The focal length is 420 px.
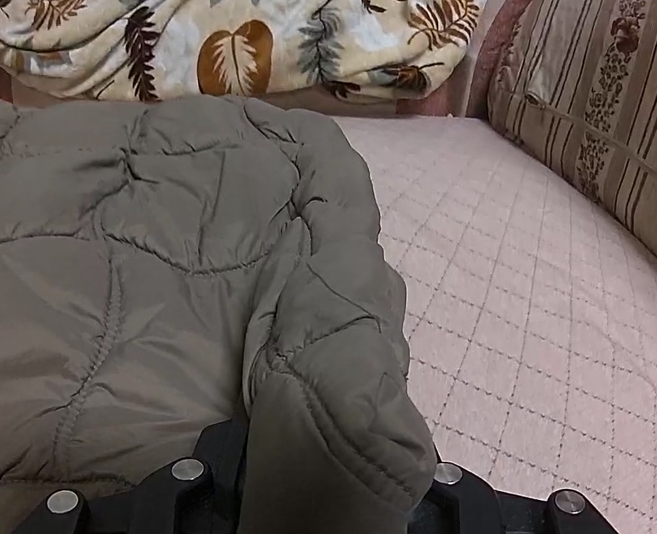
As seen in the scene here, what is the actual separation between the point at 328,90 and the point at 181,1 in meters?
0.260

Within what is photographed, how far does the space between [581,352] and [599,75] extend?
39.0 cm

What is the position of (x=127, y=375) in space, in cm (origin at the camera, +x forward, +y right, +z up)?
(11.3, -6.0, -3.2)

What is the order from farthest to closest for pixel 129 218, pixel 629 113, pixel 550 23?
pixel 550 23 → pixel 629 113 → pixel 129 218

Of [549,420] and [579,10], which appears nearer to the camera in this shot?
[549,420]

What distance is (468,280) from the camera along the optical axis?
11.72 inches

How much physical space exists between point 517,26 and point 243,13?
1.446 feet

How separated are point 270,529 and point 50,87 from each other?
0.650 metres

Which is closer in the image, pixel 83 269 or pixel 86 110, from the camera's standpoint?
pixel 83 269

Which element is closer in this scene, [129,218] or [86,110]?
[129,218]

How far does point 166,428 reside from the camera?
0.354 feet

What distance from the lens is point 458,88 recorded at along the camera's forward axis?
0.649 metres

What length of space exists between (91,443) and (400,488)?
87 millimetres

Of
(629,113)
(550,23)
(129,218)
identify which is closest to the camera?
(129,218)

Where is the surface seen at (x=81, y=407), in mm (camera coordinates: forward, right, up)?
(103, -73, -41)

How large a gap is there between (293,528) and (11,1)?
0.766 m

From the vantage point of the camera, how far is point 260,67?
517 mm

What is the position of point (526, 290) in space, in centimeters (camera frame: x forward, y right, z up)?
(29.5, 15.2, -1.7)

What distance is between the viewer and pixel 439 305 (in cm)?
27.2

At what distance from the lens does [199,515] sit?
6.9cm

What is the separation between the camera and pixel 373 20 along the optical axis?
56.6cm

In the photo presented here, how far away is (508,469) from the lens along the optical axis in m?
0.176

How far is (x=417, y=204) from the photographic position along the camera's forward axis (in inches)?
14.93
